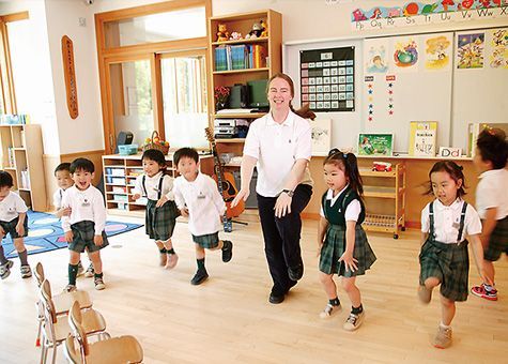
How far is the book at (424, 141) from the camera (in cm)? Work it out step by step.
Opposite edges: (423, 121), (423, 156)
Actual size: about 36.8 cm
Size in the image = 156 - 121 = 35 px
Focal length: about 460 px
Depth = focal length * actual size / size in the image = 460 * 36.8 / 35 = 483.7 cm
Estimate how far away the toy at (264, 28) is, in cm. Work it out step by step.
Opposite edges: (264, 20), (264, 36)
Actual size: about 18.5 cm
Size in the image = 36 - 20 = 16 px
Depth = focal length * actual size / size in the image = 460 * 18.5 / 16 = 531.9 cm
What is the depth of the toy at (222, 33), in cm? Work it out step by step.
Opposite edges: (223, 23), (223, 41)
Actual size: about 20.7 cm
Size in the image = 41 - 23 = 18 px
Depth = focal length * actual size / size in the image = 460 * 20.7 / 18 = 529.0 cm
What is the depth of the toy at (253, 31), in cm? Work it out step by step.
Opposite edges: (260, 22), (250, 38)
Actual size: about 22.8 cm
Size in the image = sqrt((260 - 250)^2 + (38 - 22)^2) = 19 px
Depth = focal length * actual size / size in the image = 460 * 22.8 / 19 = 552.0 cm
